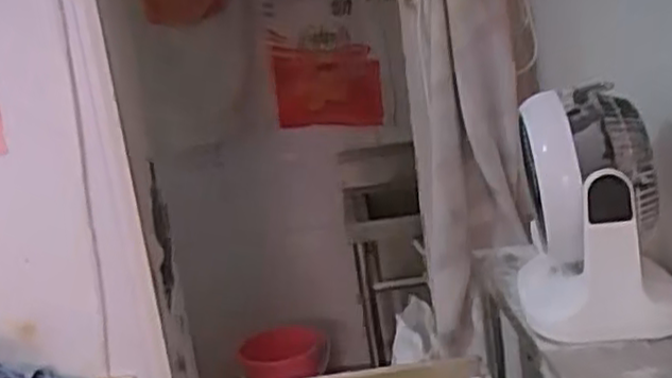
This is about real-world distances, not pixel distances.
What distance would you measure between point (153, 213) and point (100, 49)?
1.187 feet

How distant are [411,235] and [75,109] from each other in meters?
1.158

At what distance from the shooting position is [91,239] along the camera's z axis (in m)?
1.628

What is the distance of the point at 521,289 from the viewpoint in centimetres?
104.5

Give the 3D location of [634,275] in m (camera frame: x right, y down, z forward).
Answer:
(0.339, 0.098, 0.886)

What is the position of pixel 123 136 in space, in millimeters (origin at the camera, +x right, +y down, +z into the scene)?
(-406, -100, 1499)

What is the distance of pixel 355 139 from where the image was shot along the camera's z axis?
2777 mm

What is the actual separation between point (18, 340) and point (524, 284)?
1162 millimetres

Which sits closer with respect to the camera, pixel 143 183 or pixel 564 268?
pixel 564 268

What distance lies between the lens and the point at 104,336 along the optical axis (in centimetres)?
170.5

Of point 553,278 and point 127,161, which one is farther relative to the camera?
point 127,161

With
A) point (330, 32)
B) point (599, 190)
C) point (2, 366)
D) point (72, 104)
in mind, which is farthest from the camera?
point (330, 32)

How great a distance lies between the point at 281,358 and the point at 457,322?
4.211 ft

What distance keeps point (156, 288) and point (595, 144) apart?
3.636ft

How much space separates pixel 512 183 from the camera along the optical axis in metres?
1.653

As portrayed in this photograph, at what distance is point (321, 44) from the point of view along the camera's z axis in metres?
2.275

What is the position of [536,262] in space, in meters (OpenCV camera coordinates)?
(0.258, 0.095, 1.004)

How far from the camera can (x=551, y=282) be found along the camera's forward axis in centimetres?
99.8

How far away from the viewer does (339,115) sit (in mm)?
2698

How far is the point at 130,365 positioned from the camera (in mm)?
1718

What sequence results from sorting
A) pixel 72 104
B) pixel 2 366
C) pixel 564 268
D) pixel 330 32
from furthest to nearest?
pixel 330 32, pixel 2 366, pixel 72 104, pixel 564 268

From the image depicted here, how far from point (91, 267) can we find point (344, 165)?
136.1cm

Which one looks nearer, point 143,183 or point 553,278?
point 553,278
